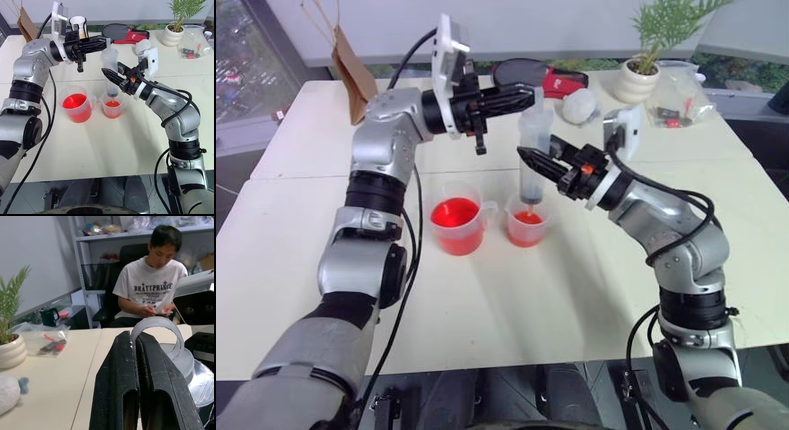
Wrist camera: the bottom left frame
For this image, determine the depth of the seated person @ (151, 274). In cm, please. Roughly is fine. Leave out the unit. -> 117
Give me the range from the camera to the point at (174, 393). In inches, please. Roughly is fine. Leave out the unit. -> 2
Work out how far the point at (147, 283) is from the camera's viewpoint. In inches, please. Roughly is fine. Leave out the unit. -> 47
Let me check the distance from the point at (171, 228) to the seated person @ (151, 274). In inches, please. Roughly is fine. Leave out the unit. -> 11
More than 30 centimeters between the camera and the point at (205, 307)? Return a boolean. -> false
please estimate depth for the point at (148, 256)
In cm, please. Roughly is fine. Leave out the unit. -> 115
